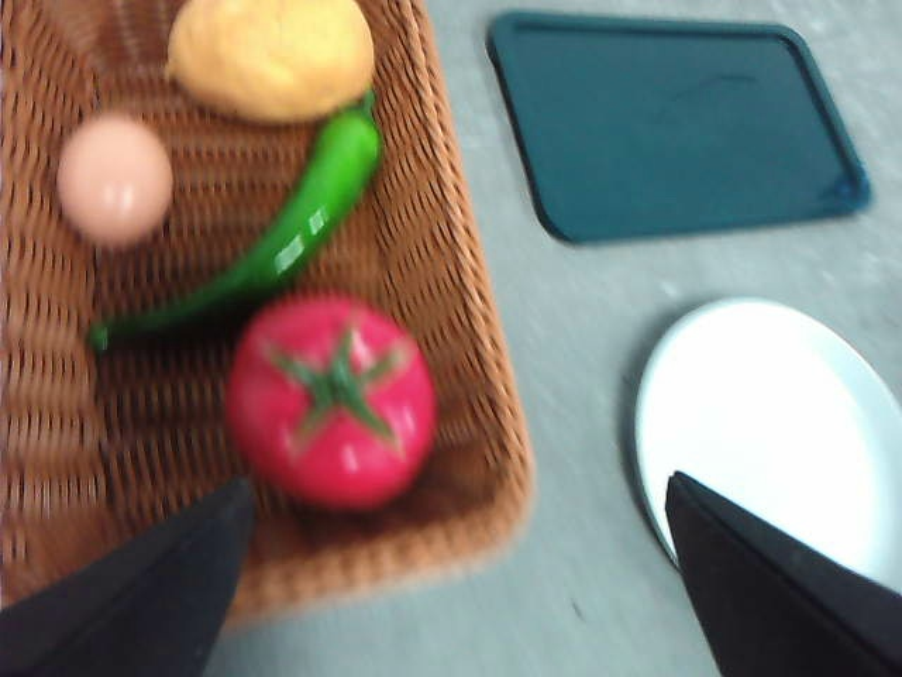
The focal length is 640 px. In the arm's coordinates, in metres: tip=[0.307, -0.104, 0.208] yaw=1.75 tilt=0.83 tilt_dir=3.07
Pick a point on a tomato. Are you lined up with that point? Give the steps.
Tomato: at (330, 394)
Where the gripper would land, going straight down: (377, 562)
Gap right in the image ≈ -0.023 m
Gap up in the image ≈ 0.054 m
Image right, in the arm's axes = (cos(yaw), sin(yaw)) = (cos(1.75), sin(1.75)) = (-0.178, 0.984)
Image up, in the arm's axes = (-sin(yaw), cos(yaw)) = (-0.984, -0.178)
Move = gap right × image right + gap up × image up = -0.023 × (-0.178, 0.984) + 0.054 × (-0.984, -0.178) = (-0.049, -0.032) m
Goal = tip + move = (0.307, -0.104) + (-0.049, -0.032) = (0.258, -0.136) m
Length of the move = √((-0.049)² + (-0.032)²) = 0.059 m
Lined up (within 0.02 m)? 0.059 ≥ 0.02, so no
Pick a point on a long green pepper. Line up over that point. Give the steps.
Long green pepper: at (346, 155)
Where the gripper would land, going straight down: (377, 562)
Gap right in the image ≈ -0.023 m
Gap up in the image ≈ 0.184 m
Image right, in the arm's axes = (cos(yaw), sin(yaw)) = (cos(1.75), sin(1.75)) = (-0.178, 0.984)
Image up, in the arm's axes = (-sin(yaw), cos(yaw)) = (-0.984, -0.178)
Move = gap right × image right + gap up × image up = -0.023 × (-0.178, 0.984) + 0.184 × (-0.984, -0.178) = (-0.177, -0.055) m
Goal = tip + move = (0.307, -0.104) + (-0.177, -0.055) = (0.130, -0.159) m
Length of the move = √((-0.177)² + (-0.055)²) = 0.185 m
Lined up already (within 0.02 m)? 0.185 ≥ 0.02, so no
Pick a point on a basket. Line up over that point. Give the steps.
Basket: at (114, 440)
Where the gripper would land, going straight down: (377, 562)
Gap right in the image ≈ -0.105 m
Gap up in the image ≈ 0.051 m
Image right, in the arm's axes = (cos(yaw), sin(yaw)) = (cos(1.75), sin(1.75)) = (-0.178, 0.984)
Image up, in the arm's axes = (-sin(yaw), cos(yaw)) = (-0.984, -0.178)
Move = gap right × image right + gap up × image up = -0.105 × (-0.178, 0.984) + 0.051 × (-0.984, -0.178) = (-0.031, -0.112) m
Goal = tip + move = (0.307, -0.104) + (-0.031, -0.112) = (0.276, -0.216) m
Length of the move = √((-0.031)² + (-0.112)²) = 0.116 m
Lined up already (within 0.02 m)? 0.116 ≥ 0.02, so no
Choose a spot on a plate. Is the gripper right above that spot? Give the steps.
Plate: at (758, 405)
Where the gripper would land, going straight down: (377, 562)
Gap right in the image ≈ 0.229 m
Gap up in the image ≈ 0.099 m
Image right, in the arm's axes = (cos(yaw), sin(yaw)) = (cos(1.75), sin(1.75)) = (-0.178, 0.984)
Image up, in the arm's axes = (-sin(yaw), cos(yaw)) = (-0.984, -0.178)
Move = gap right × image right + gap up × image up = 0.229 × (-0.178, 0.984) + 0.099 × (-0.984, -0.178) = (-0.138, 0.208) m
Goal = tip + move = (0.307, -0.104) + (-0.138, 0.208) = (0.169, 0.104) m
Length of the move = √((-0.138)² + 0.208²) = 0.250 m
Lined up (within 0.02 m)? 0.250 ≥ 0.02, so no
